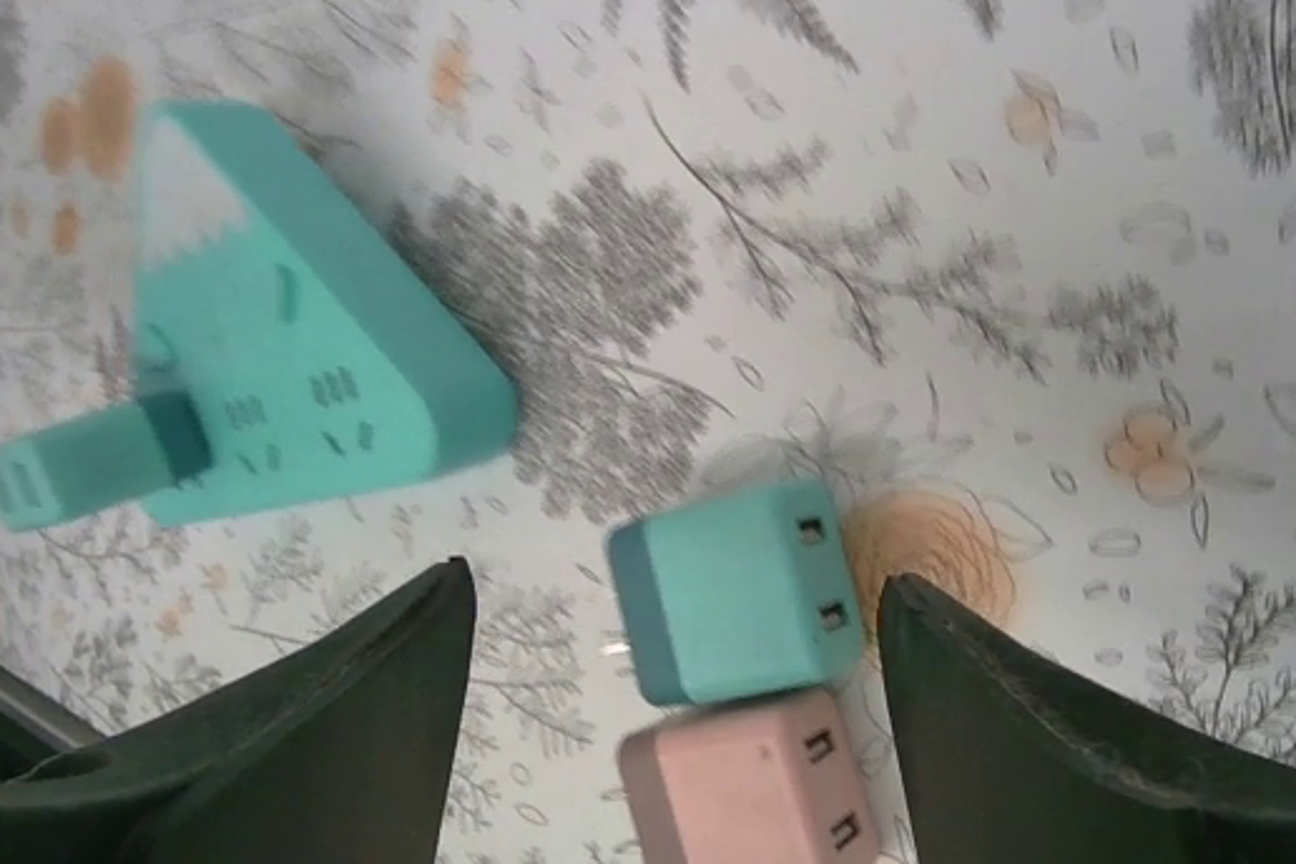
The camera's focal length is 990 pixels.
<question>From the viewpoint of the camera, is the teal plastic socket strip at 305,372 to the right or left of the teal plug at 734,586?
A: left
B: right</question>
<answer>A: left</answer>
<question>Is the teal plug at 734,586 too wide for the fingers, given they open to 0.03m?
A: No
B: Yes</question>
<answer>B: Yes</answer>
<question>To get the teal plastic socket strip at 305,372 onto the teal plug at 734,586, is the required image direction down or up?
A: down
B: up</question>
<answer>A: down</answer>
